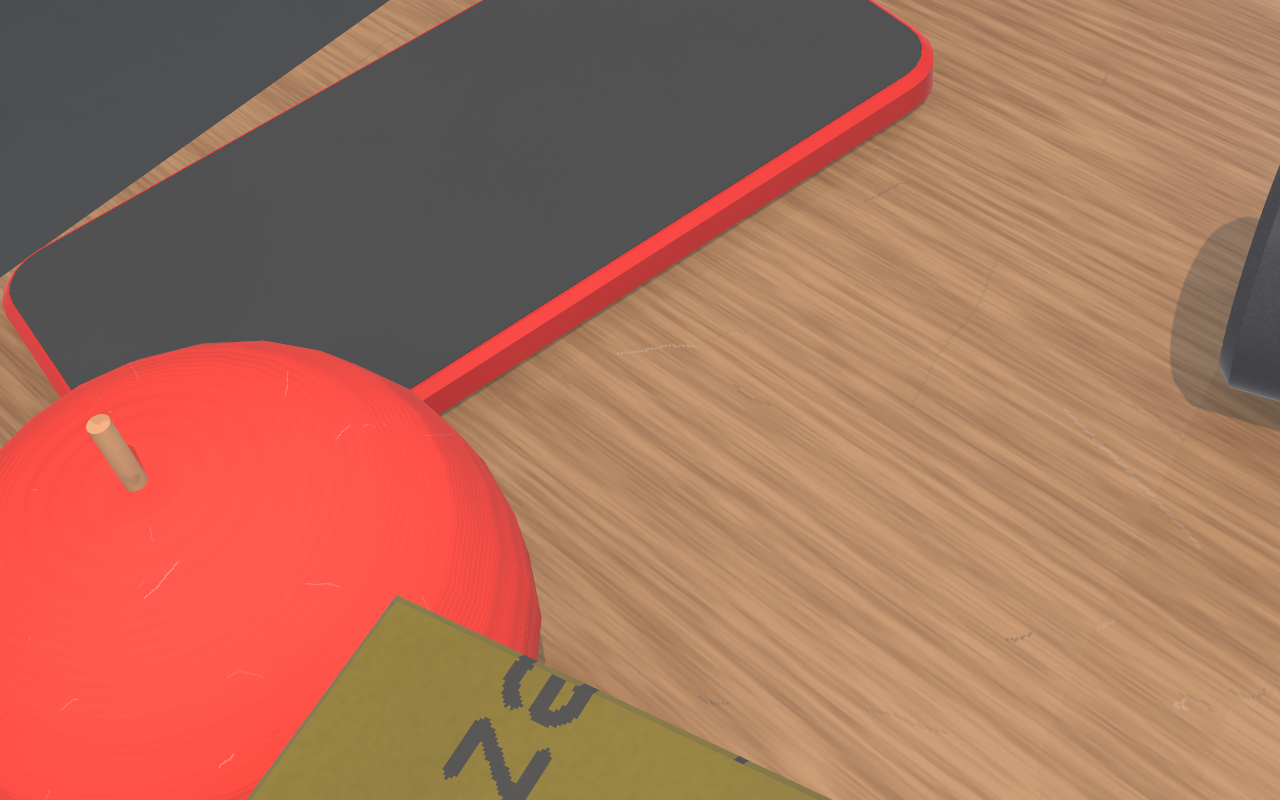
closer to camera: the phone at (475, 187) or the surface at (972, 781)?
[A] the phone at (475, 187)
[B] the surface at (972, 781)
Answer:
B
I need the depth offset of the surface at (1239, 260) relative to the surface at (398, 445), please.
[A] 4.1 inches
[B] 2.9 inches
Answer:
B
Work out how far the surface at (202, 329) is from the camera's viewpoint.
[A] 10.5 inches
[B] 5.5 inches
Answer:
A
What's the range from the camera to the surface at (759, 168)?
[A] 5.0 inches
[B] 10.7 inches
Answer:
B
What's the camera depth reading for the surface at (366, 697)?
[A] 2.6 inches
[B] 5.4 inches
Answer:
B
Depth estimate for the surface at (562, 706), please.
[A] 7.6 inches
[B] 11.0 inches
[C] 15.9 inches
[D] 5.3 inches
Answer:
D
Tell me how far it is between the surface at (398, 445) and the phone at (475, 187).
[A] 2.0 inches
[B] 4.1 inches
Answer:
B
